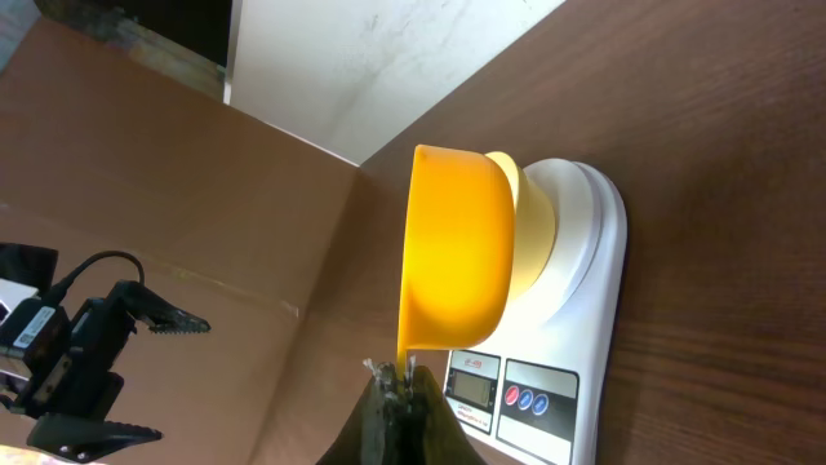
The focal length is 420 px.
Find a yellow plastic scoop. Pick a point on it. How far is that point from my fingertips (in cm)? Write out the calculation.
Where the fingertips would meet: at (408, 386), depth ≈ 9.5 cm
Yellow plastic scoop: at (457, 264), depth ≈ 10.5 cm
Forward = object depth - fingertip depth = 10.5 - 9.5 = 1.0 cm
Right of the fingertips ≈ 1.2 cm
Down from the fingertips ≈ -2.7 cm
Total distance = √(forward² + right² + down²) = √(1.0² + 1.2² + (-2.7)²) = 3.1 cm
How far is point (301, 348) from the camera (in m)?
0.92
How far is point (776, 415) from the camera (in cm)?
17.9
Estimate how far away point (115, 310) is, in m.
0.37
